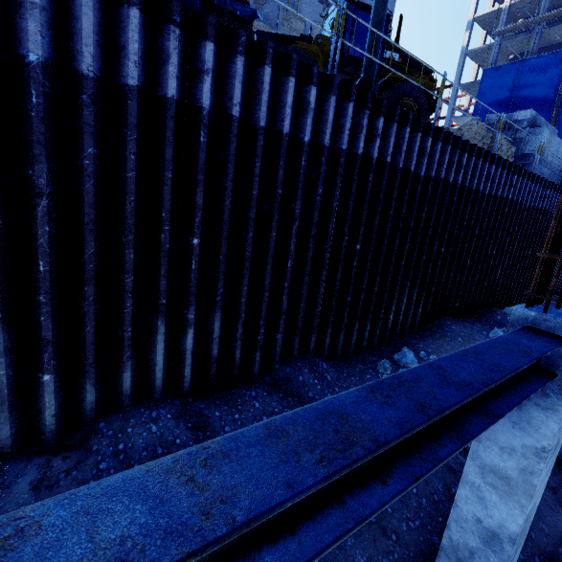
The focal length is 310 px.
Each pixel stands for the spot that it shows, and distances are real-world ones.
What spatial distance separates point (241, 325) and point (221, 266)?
1313 mm

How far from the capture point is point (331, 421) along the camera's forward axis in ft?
4.31

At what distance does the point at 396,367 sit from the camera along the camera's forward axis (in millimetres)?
8309

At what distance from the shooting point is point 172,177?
454cm

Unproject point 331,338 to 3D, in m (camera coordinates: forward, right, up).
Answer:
(7.92, 1.30, -1.46)

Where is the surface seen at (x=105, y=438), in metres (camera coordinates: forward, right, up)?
(4.62, -2.61, -2.34)

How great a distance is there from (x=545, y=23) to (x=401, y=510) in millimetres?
49441

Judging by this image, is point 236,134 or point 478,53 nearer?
point 236,134

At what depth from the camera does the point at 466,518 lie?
3.66 m

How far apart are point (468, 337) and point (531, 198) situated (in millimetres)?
7417

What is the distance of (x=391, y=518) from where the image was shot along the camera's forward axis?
4.75 meters

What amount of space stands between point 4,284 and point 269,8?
113 feet

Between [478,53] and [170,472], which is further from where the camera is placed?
[478,53]

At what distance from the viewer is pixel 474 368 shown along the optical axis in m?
1.99

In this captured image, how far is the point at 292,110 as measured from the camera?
5432 millimetres

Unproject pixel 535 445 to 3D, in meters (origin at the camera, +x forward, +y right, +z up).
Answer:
(3.09, 2.52, -1.62)

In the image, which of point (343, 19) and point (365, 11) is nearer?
point (343, 19)

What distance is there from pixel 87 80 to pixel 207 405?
208 inches

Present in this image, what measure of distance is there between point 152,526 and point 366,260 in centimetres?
739

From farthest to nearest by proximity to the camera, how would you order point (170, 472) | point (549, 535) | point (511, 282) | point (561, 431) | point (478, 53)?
point (478, 53) → point (511, 282) → point (549, 535) → point (561, 431) → point (170, 472)

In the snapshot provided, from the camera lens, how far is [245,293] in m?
5.84

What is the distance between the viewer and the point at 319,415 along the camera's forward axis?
52.8 inches

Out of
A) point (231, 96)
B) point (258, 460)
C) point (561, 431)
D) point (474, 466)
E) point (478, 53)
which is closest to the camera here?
point (258, 460)
